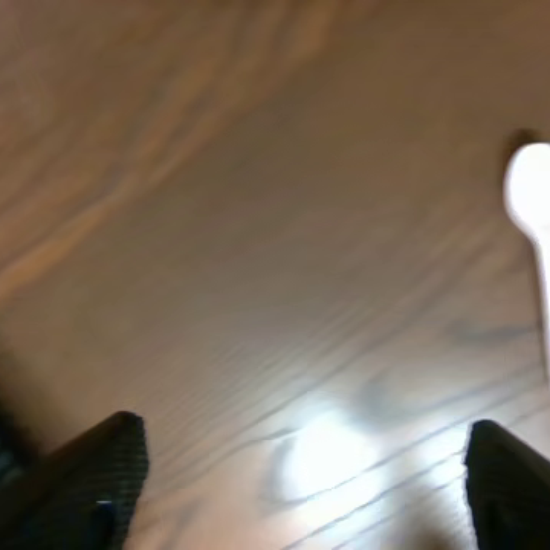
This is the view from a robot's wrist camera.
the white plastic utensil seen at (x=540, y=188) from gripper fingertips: 251 millimetres
